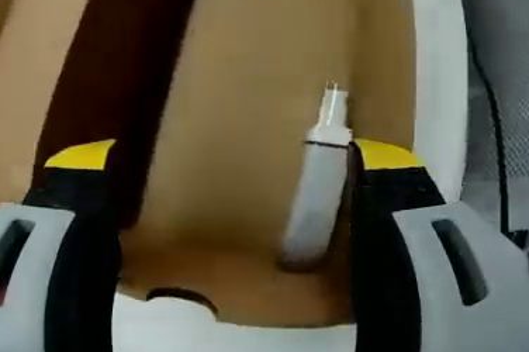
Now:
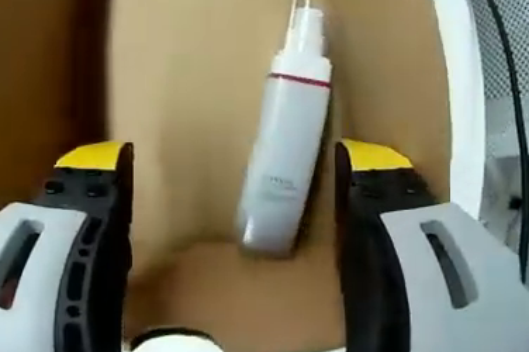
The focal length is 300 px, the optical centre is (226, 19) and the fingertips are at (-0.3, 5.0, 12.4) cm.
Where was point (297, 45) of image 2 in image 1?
[327, 120]
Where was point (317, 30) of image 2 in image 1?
[342, 107]
